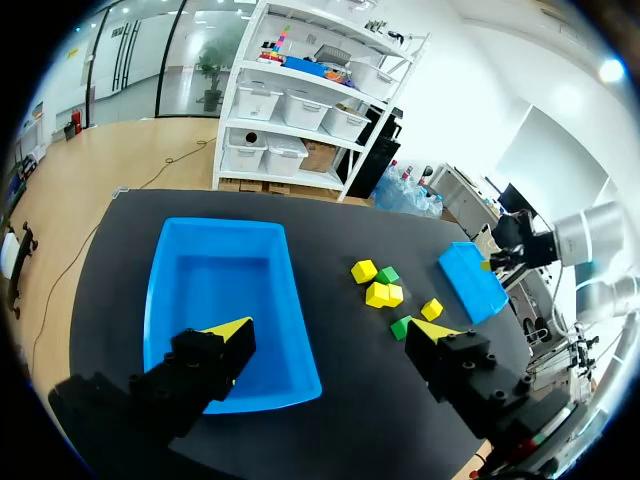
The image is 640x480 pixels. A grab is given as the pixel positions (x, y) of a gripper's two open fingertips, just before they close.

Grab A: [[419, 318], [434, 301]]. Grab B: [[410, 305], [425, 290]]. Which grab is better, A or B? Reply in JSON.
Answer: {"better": "A", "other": "misses"}

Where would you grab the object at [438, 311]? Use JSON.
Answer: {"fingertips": [[420, 303], [437, 319]]}

